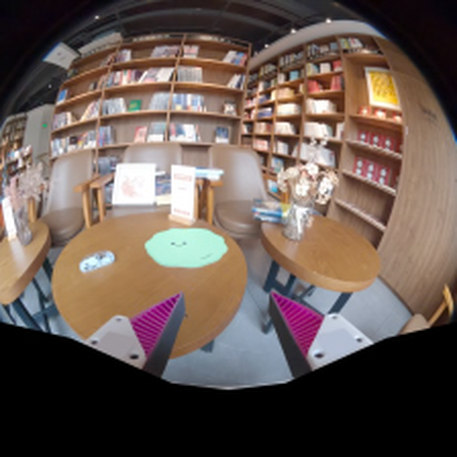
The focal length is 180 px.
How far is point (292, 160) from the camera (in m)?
2.991
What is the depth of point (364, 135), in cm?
147.1
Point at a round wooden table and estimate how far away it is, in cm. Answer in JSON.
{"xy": [123, 292], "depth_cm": 33.0}
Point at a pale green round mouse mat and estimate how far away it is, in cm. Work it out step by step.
Location: (186, 247)
Edges: (145, 247), (227, 247)
Apparent size = 227 - 145 = 82 px
Physical size ≈ 25.3 cm
Depth = focal length * physical size / apparent size = 180 * 25.3 / 82 = 55.5 cm
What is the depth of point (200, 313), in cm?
32.7
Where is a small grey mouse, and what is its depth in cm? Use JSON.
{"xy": [96, 262], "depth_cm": 37.3}
